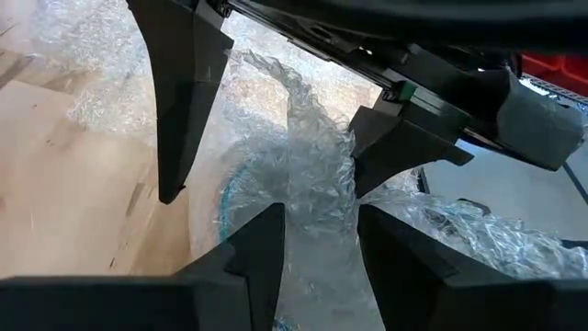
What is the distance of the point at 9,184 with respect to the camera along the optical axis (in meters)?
0.184

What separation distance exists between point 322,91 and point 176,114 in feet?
0.854

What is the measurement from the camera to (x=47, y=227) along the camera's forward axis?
177mm

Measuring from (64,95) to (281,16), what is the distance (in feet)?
0.735

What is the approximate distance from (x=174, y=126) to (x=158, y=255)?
0.358ft

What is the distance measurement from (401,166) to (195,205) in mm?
155

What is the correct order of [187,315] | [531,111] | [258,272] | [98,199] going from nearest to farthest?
[187,315] → [258,272] → [531,111] → [98,199]

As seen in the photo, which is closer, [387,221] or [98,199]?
[387,221]

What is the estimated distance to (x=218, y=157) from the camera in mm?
248

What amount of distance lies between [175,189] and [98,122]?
0.151m

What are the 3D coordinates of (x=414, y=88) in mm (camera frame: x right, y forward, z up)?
(43, 107, 29)

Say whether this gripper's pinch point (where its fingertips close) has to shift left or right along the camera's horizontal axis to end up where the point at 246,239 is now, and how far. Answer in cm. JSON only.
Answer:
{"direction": "left", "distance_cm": 2.3}

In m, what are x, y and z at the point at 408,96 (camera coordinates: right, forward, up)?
(0.040, 0.105, 0.026)

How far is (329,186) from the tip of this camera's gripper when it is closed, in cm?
1.4

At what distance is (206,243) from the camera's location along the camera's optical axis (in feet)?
0.664

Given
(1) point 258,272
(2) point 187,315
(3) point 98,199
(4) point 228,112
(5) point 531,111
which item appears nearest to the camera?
(2) point 187,315

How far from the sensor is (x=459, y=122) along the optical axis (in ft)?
0.335

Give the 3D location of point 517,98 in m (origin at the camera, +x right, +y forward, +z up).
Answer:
(0.070, 0.093, 0.022)

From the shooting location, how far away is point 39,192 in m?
0.187

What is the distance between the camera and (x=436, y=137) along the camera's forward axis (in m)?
0.099

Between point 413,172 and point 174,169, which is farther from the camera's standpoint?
point 413,172

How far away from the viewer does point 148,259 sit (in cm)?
18.5

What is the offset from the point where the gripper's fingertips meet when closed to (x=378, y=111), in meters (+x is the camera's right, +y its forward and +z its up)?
(0.023, 0.010, 0.042)

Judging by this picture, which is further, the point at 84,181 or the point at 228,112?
the point at 228,112

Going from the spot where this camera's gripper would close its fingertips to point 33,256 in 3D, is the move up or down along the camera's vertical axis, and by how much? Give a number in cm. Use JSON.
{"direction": "down", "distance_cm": 3.0}

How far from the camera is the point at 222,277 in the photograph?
0.056 m

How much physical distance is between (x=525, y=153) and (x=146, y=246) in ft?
0.665
